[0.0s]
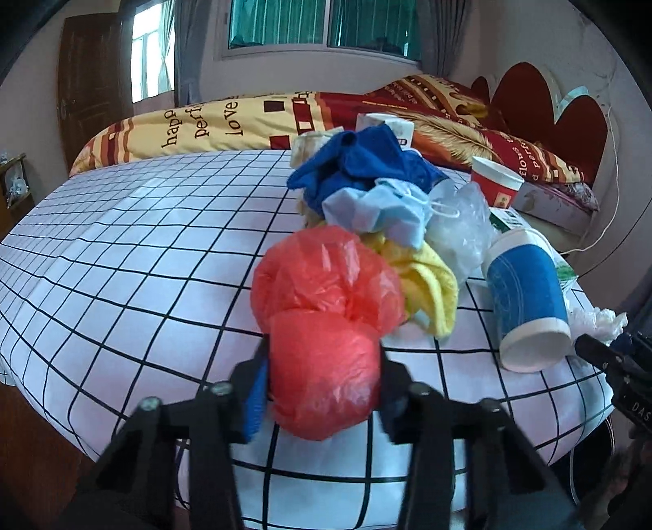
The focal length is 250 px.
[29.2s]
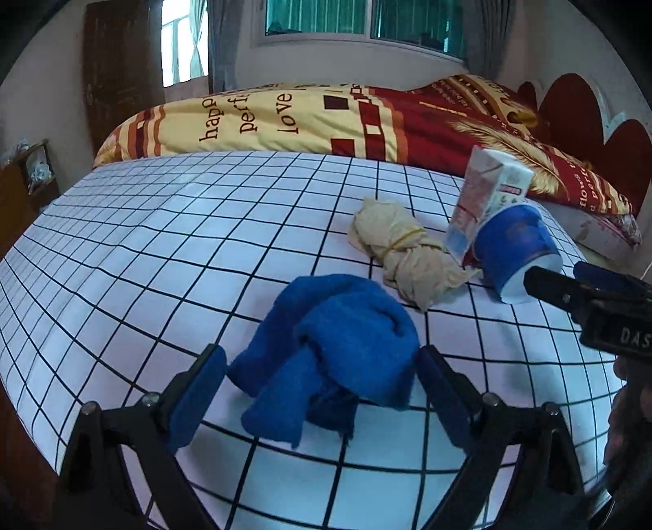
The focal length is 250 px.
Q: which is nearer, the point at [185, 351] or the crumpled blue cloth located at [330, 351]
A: The crumpled blue cloth located at [330, 351].
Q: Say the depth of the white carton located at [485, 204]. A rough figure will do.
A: 16 cm.
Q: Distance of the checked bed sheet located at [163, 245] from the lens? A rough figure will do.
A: 22 cm.
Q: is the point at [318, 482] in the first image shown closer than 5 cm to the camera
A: No.
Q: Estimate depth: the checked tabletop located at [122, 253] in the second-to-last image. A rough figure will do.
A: 20 cm.
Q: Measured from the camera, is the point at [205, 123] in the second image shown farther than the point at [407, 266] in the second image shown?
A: Yes.
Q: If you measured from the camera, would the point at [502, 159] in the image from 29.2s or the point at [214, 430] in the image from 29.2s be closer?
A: The point at [214, 430] in the image from 29.2s.
